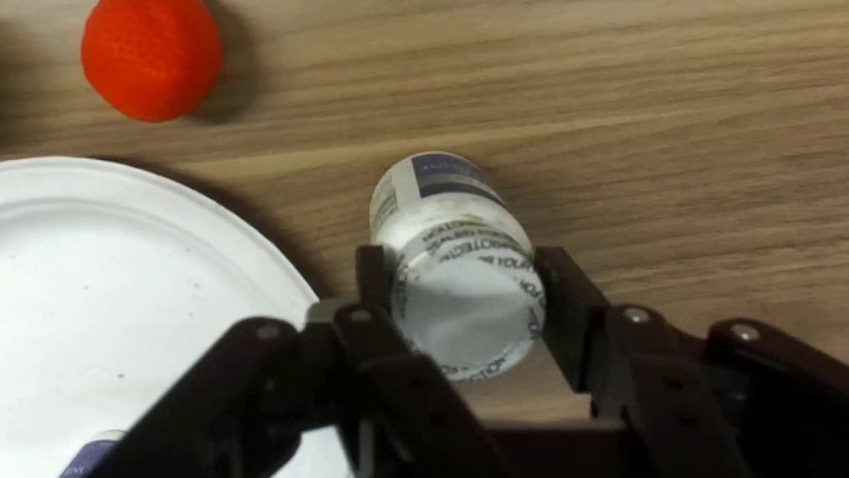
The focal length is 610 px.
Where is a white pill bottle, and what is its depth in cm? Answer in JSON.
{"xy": [444, 202], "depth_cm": 17.1}
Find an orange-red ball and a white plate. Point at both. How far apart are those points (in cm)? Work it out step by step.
Orange-red ball: pixel (151, 51), depth ≈ 18.4 cm
White plate: pixel (63, 298), depth ≈ 26.1 cm
Difference in the image plane ≈ 10.6 cm
Depth difference = 26.1 - 18.4 = 7.7 cm
Distance = sqrt(difference in the image plane^2 + depth difference^2) = sqrt(10.6^2 + 7.7^2) = 13.1 cm
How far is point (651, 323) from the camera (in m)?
0.124
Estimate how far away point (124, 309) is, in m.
0.260
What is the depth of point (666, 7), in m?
0.207
